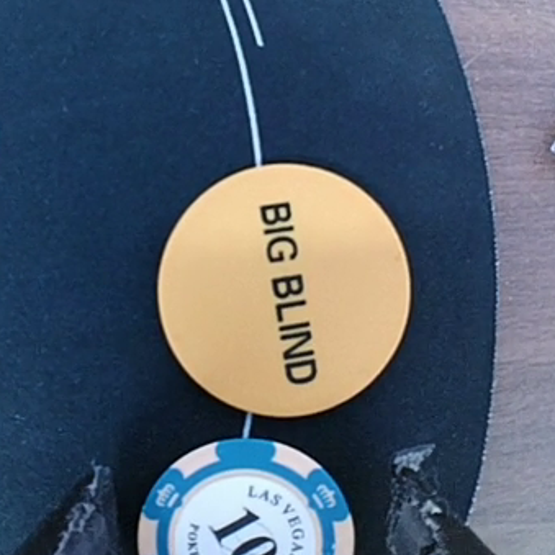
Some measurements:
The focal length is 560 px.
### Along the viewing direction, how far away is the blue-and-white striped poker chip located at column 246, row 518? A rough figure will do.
3 inches or so.

